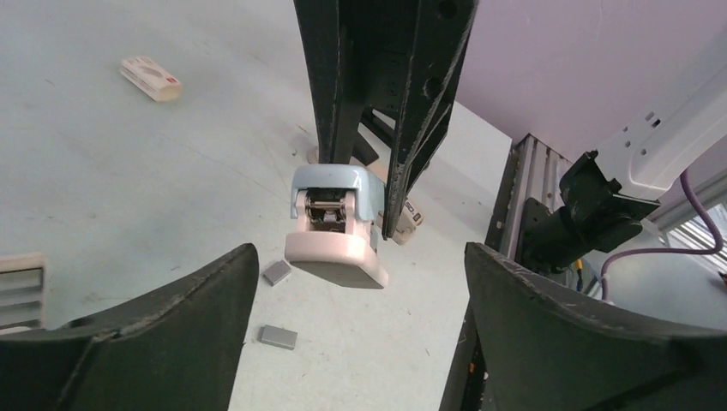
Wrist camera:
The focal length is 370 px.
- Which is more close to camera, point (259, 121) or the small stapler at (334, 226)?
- The small stapler at (334, 226)
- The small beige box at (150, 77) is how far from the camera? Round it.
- 15 inches
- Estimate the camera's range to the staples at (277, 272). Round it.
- 13 inches
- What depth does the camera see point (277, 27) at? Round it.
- 23 inches
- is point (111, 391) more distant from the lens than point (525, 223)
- No
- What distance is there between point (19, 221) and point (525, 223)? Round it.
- 21 inches
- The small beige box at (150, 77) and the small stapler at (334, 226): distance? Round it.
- 14 inches
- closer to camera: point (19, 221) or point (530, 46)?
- Point (19, 221)
